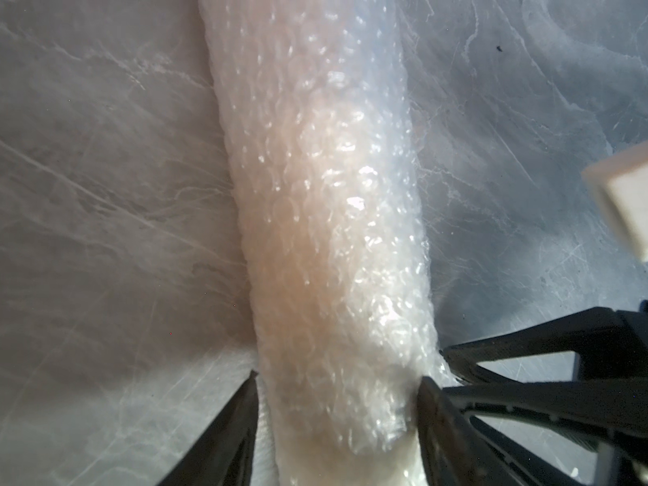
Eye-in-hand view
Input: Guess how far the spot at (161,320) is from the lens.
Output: I'd estimate 12.1 cm.
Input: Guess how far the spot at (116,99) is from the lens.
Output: I'd estimate 11.5 cm.
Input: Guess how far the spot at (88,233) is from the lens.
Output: I'd estimate 11.3 cm.
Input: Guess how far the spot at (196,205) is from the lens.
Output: I'd estimate 12.4 cm.
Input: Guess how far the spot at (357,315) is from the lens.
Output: I'd estimate 8.4 cm.
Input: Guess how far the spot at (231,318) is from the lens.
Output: I'd estimate 12.9 cm.
